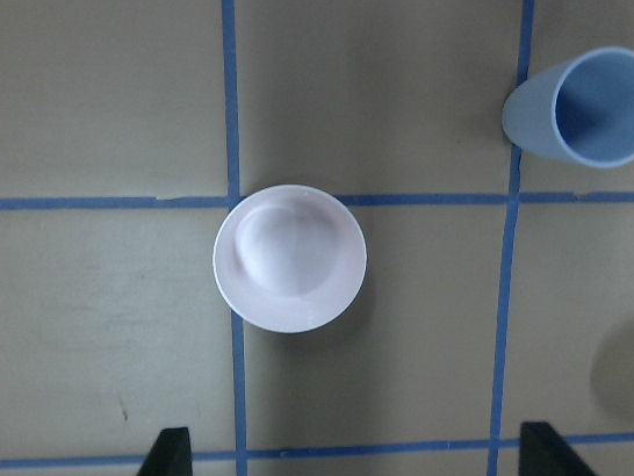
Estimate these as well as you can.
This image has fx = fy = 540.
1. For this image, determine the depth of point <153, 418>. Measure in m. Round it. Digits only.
0.48
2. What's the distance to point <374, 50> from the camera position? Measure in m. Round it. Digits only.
0.43
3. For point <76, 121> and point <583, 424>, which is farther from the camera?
point <583, 424>
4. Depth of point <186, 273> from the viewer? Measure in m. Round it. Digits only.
0.46
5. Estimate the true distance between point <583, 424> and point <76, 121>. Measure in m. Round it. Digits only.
0.53
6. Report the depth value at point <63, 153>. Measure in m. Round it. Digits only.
0.43
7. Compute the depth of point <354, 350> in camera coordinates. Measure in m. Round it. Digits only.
0.48
